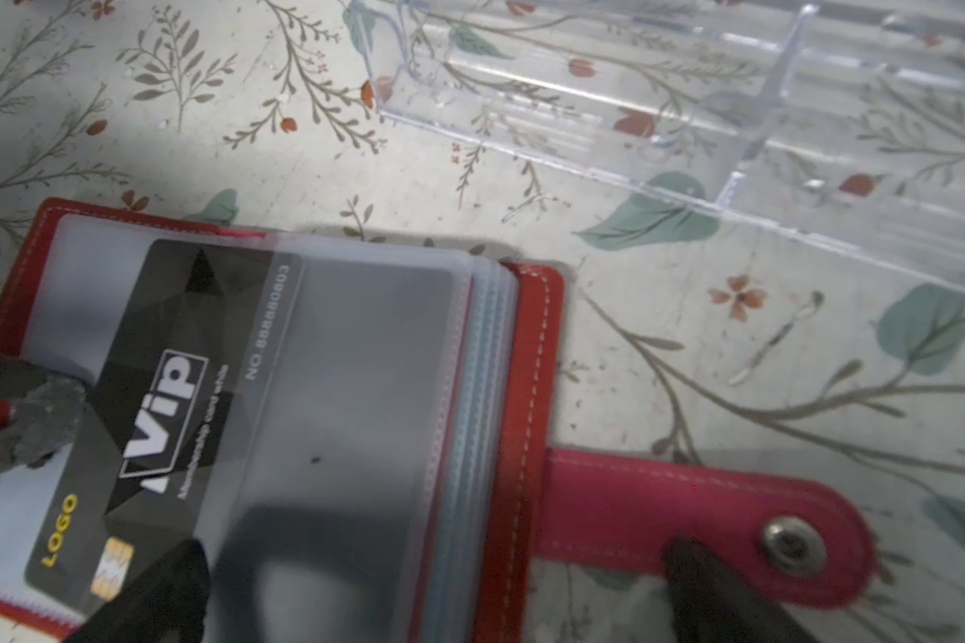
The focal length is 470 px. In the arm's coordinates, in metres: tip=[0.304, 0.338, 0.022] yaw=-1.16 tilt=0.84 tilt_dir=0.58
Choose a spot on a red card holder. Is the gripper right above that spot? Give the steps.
Red card holder: pixel (536, 384)
Spot straight below the gripper: (448, 570)
Error right in the image ≈ 0.020 m
Error up in the image ≈ 0.035 m
Image right, in the arm's axes = (cos(yaw), sin(yaw)) = (cos(-1.16), sin(-1.16)) = (0.399, -0.917)
Image up, in the arm's axes = (-sin(yaw), cos(yaw)) = (0.917, 0.399)
Move = error right × image right + error up × image up = 0.020 × (0.399, -0.917) + 0.035 × (0.917, 0.399) = (0.040, -0.004) m
Target = tip + move = (0.304, 0.338) + (0.040, -0.004) = (0.344, 0.334) m
Distance to move = √(0.040² + (-0.004)²) = 0.040 m
Lined up (within 0.02 m)? 0.040 ≥ 0.02, so no
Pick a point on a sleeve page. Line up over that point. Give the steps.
Sleeve page: pixel (347, 436)
Spot straight below the gripper: (448, 570)
Error right in the image ≈ -0.021 m
Error up in the image ≈ 0.023 m
Image right, in the arm's axes = (cos(yaw), sin(yaw)) = (cos(-1.16), sin(-1.16)) = (0.399, -0.917)
Image up, in the arm's axes = (-sin(yaw), cos(yaw)) = (0.917, 0.399)
Move = error right × image right + error up × image up = -0.021 × (0.399, -0.917) + 0.023 × (0.917, 0.399) = (0.013, 0.028) m
Target = tip + move = (0.304, 0.338) + (0.013, 0.028) = (0.317, 0.366) m
Distance to move = √(0.013² + 0.028²) = 0.031 m
Lined up already (within 0.02 m)? 0.031 ≥ 0.02, so no
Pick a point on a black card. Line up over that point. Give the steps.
Black card: pixel (173, 414)
Spot straight below the gripper: (448, 570)
Error right in the image ≈ -0.065 m
Error up in the image ≈ 0.029 m
Image right, in the arm's axes = (cos(yaw), sin(yaw)) = (cos(-1.16), sin(-1.16)) = (0.399, -0.917)
Image up, in the arm's axes = (-sin(yaw), cos(yaw)) = (0.917, 0.399)
Move = error right × image right + error up × image up = -0.065 × (0.399, -0.917) + 0.029 × (0.917, 0.399) = (0.001, 0.071) m
Target = tip + move = (0.304, 0.338) + (0.001, 0.071) = (0.305, 0.409) m
Distance to move = √(0.001² + 0.071²) = 0.071 m
Lined up already (within 0.02 m)? 0.071 ≥ 0.02, so no
